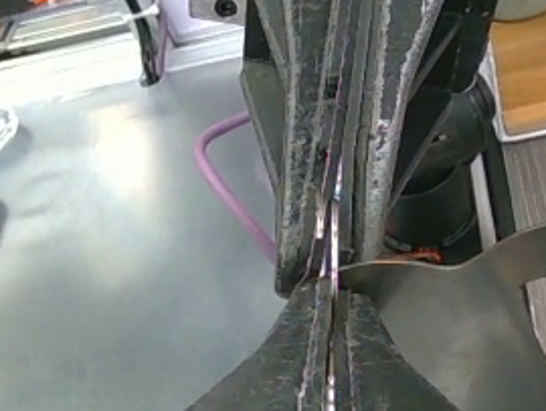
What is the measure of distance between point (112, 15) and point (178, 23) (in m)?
0.137

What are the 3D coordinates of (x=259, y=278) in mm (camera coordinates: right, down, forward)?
(-8, 52, 565)

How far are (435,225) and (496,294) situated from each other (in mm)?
376

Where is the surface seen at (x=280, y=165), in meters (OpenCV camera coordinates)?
(0.002, -0.009, 0.175)

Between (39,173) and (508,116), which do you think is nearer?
(508,116)

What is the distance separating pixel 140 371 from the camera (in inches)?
21.34

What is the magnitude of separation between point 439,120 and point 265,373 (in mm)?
115

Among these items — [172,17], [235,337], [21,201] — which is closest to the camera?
[235,337]

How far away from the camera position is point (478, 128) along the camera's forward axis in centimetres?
44.1

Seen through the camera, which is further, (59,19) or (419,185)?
(59,19)

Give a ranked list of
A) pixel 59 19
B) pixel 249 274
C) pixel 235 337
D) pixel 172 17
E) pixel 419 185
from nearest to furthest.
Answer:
pixel 419 185 → pixel 235 337 → pixel 249 274 → pixel 172 17 → pixel 59 19

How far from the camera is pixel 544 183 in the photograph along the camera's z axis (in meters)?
0.542

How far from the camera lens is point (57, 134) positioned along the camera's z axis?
76.5cm

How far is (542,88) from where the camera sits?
58.8 cm

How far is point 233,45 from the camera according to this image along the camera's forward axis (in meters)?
0.773

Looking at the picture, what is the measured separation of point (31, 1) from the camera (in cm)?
95.6

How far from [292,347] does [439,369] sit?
40 mm

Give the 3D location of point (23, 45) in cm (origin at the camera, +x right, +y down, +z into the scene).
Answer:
(-27.6, -17.8, 91.0)

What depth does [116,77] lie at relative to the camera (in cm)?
80.2

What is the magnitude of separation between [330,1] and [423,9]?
18mm

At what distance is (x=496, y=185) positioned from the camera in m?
0.557

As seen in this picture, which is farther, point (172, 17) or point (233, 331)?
point (172, 17)

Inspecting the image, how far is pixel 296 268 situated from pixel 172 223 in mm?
491
